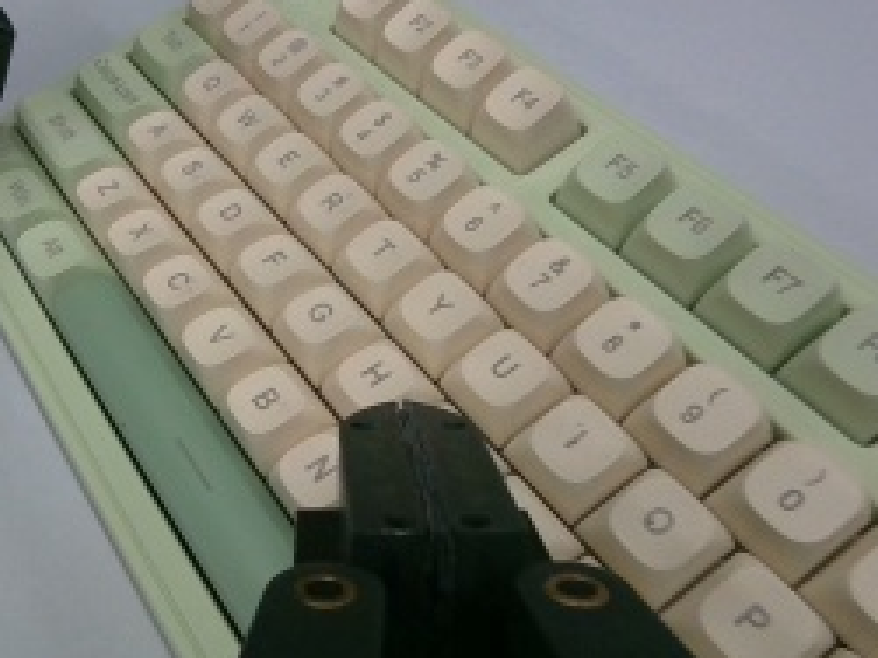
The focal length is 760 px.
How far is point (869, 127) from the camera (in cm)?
19.6
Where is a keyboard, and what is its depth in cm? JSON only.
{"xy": [316, 215], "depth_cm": 16.7}
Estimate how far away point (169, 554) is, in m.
0.139
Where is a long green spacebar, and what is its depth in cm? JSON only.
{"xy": [218, 505], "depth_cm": 13.8}
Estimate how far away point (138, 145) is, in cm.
18.9
